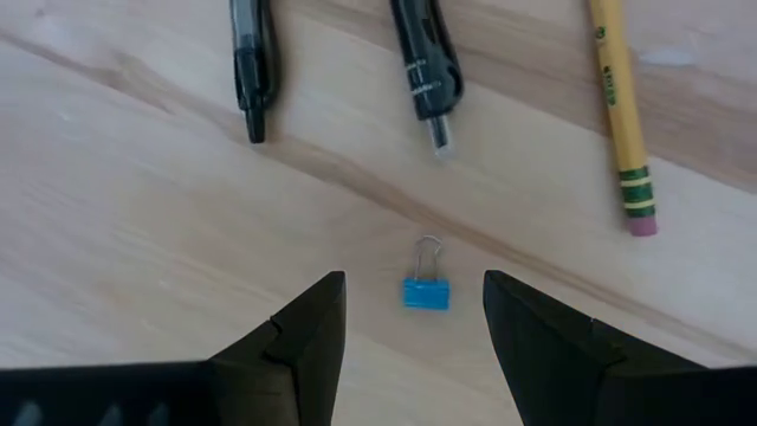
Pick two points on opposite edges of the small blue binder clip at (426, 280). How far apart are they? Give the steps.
Actual size ~ 2.4 cm
Opposite edges: (426, 236), (426, 309)
Size in pixels = 309 - 236 = 73 px
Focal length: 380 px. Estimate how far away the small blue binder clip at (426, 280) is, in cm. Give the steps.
Depth = focal length * actual size / size in pixels = 380 * 2.4 / 73 = 12.5 cm
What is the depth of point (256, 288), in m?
0.143
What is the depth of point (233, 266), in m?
0.143
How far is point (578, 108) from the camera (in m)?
0.114
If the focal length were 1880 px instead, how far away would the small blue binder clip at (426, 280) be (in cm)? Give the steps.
Depth = focal length * actual size / size in pixels = 1880 * 2.4 / 73 = 61.8 cm
